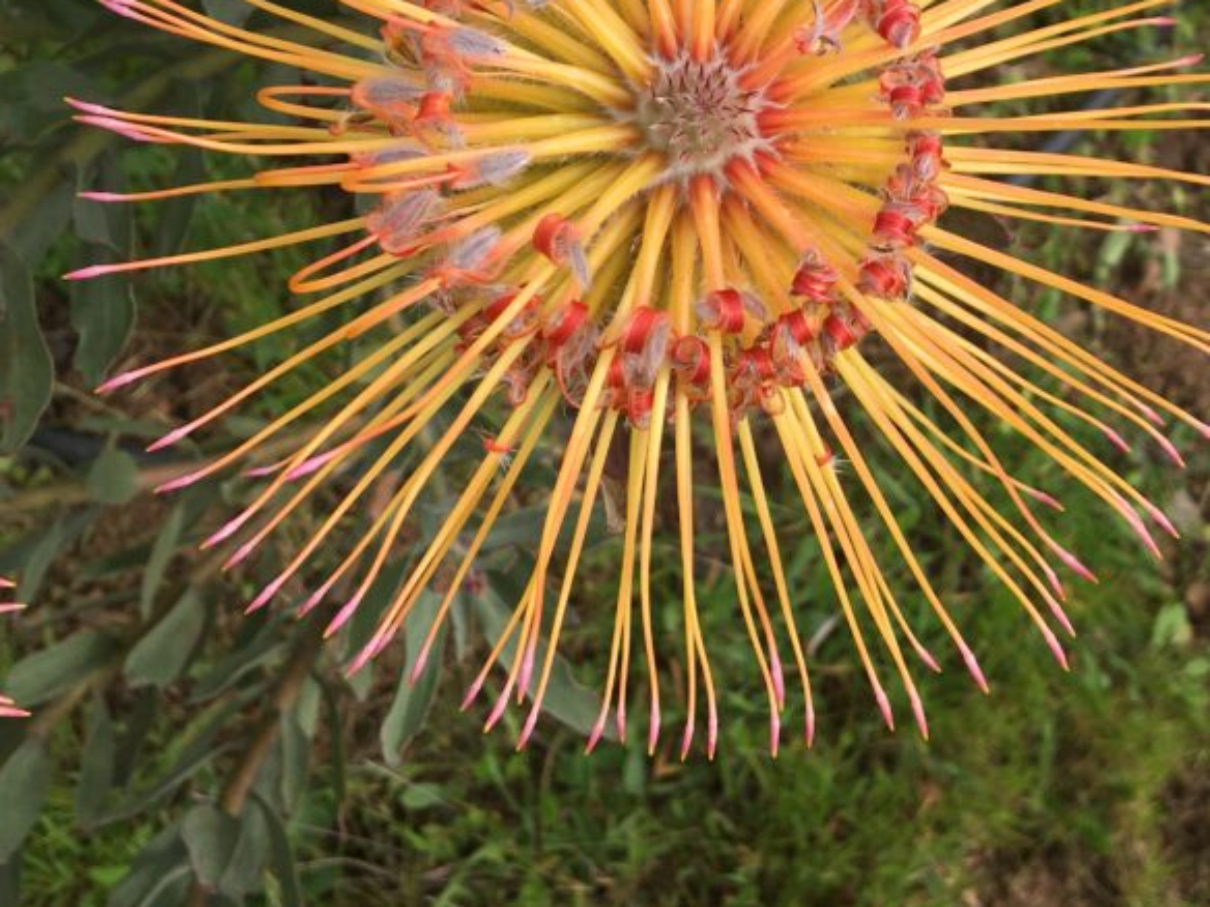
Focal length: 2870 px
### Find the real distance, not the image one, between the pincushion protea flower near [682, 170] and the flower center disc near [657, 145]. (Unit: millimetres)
4

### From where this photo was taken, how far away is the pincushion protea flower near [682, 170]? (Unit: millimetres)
256

